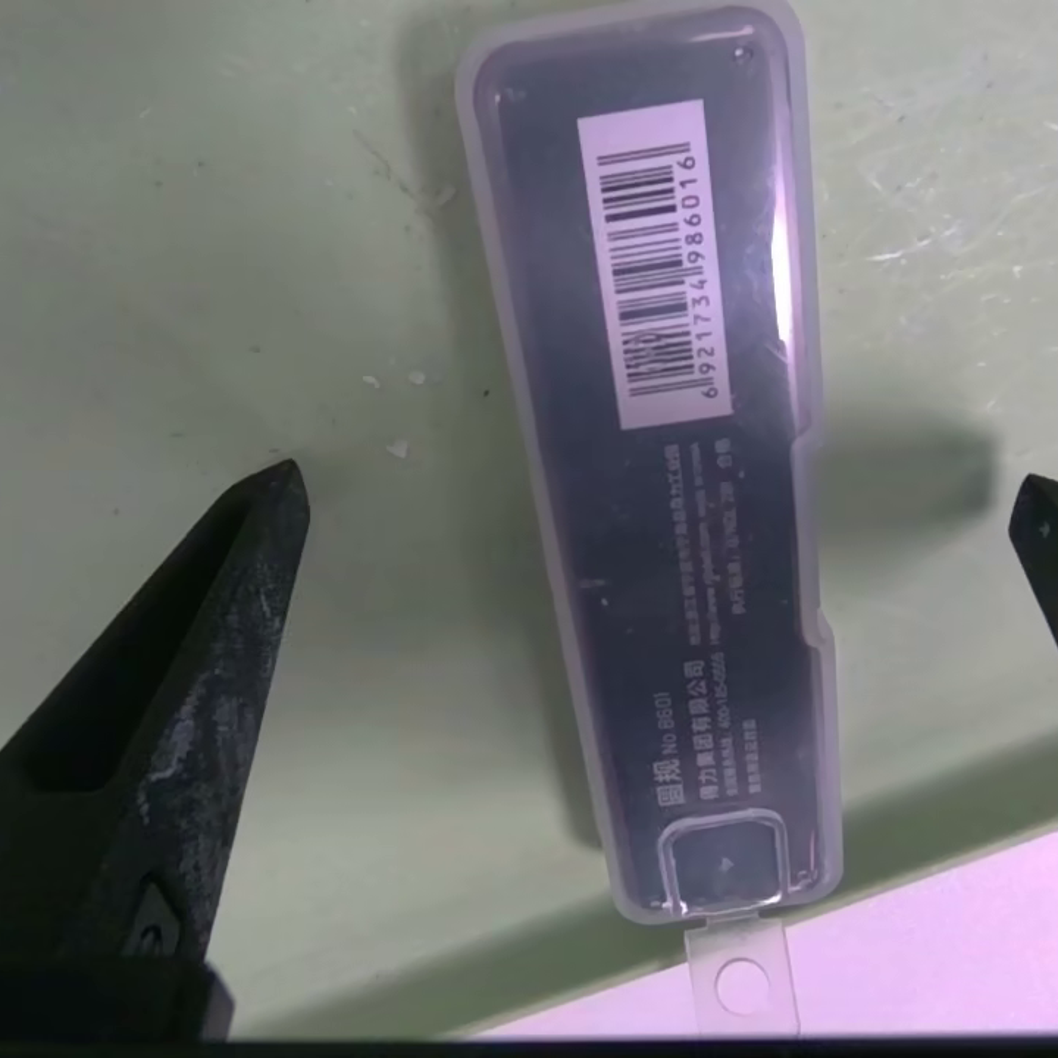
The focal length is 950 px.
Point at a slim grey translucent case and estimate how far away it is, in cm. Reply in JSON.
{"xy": [628, 105], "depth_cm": 9.7}
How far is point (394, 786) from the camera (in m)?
0.151
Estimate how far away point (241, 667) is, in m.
0.098
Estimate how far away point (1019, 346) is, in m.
0.125
